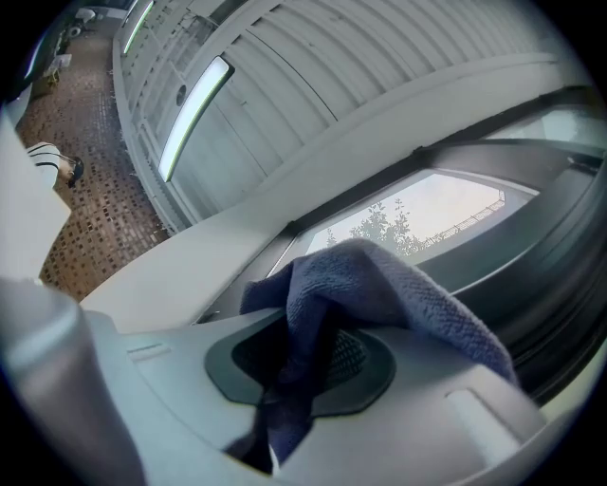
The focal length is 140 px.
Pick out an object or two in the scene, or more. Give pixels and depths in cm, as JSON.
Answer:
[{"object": "dark blue cloth", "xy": [380, 284], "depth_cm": 6.6}]

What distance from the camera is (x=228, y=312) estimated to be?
0.430m

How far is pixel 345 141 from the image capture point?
72.8cm

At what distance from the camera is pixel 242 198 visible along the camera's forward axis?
1389 mm

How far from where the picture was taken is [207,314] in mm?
384

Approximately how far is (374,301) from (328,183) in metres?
0.902

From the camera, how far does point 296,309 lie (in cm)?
7.9

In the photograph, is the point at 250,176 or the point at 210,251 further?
the point at 250,176

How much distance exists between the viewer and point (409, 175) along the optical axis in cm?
65.0

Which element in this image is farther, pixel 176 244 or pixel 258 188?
pixel 258 188

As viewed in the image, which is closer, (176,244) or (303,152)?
(176,244)

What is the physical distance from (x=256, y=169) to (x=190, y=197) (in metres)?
1.016

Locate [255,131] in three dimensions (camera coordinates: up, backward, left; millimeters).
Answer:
(945, -1038, 414)

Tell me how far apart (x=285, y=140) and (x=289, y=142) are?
49 mm

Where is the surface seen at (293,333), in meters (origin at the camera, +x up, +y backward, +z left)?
(-0.058, -0.079, 0.006)

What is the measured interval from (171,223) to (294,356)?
2125 millimetres

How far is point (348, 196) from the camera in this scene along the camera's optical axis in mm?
852

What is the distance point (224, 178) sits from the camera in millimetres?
1334
